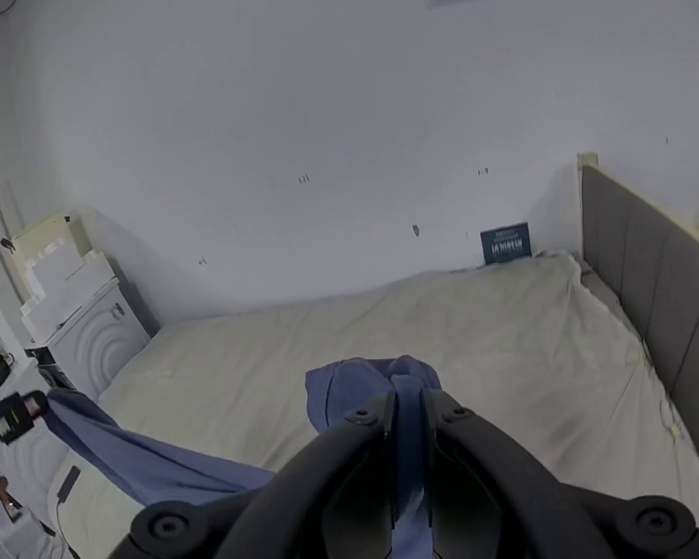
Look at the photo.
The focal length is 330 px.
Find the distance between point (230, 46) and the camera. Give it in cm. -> 92.0 cm.
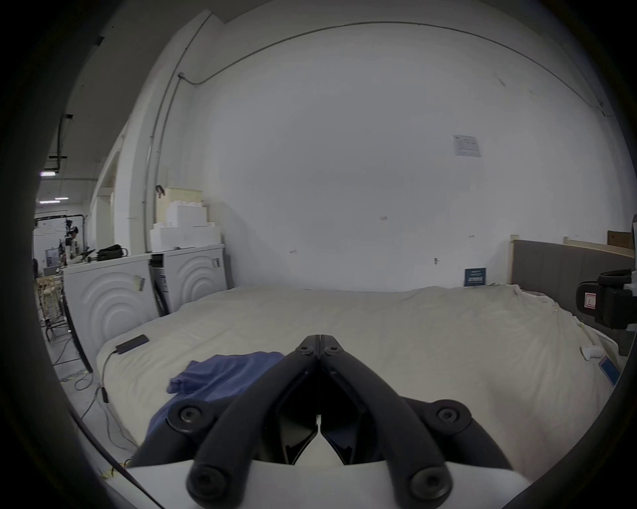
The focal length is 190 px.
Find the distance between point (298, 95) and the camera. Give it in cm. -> 118.5 cm.
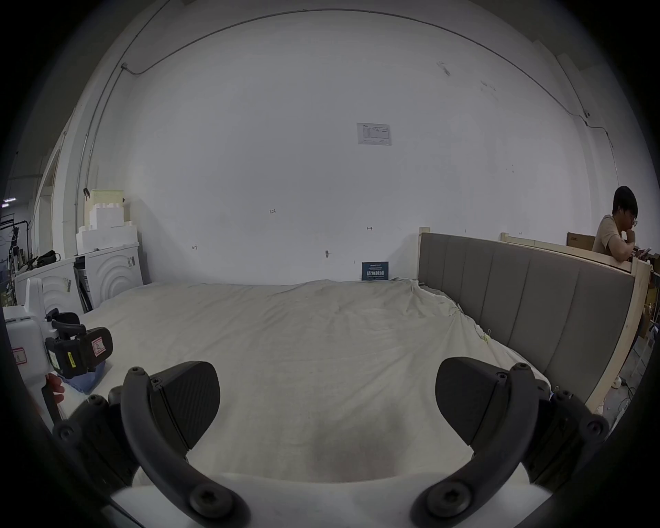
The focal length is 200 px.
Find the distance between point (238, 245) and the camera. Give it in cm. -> 121.7 cm.
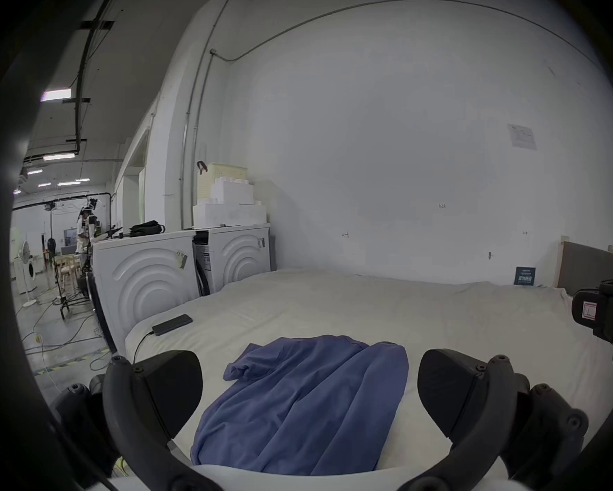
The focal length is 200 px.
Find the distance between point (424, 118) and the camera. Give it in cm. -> 95.9 cm.
